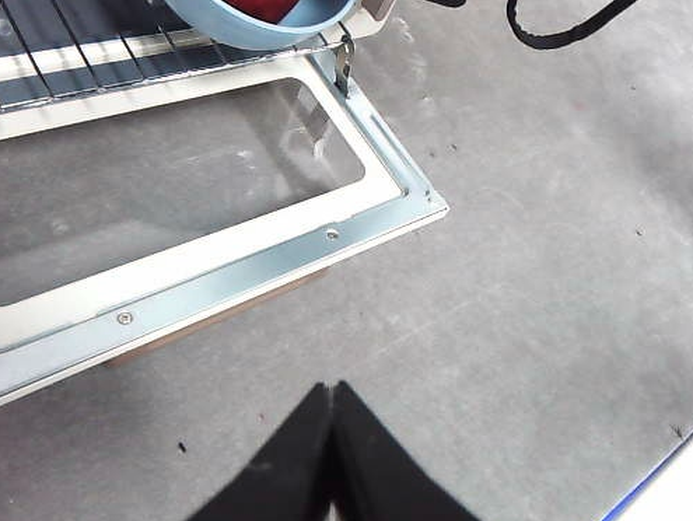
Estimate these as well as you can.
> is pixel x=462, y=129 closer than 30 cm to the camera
No.
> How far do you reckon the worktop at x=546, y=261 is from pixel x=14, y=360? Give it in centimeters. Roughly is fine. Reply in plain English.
The actual distance between the worktop at x=546, y=261 and pixel x=14, y=360 is close to 36 cm.
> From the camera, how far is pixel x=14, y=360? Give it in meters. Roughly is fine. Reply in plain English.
The distance from the camera to pixel x=14, y=360 is 0.27 m.
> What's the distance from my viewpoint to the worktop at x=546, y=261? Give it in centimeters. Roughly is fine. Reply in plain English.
In camera coordinates, the worktop at x=546, y=261 has a depth of 47 cm.
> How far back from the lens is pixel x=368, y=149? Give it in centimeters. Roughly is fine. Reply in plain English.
The depth of pixel x=368, y=149 is 42 cm.
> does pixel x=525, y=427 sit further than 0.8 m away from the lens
No.
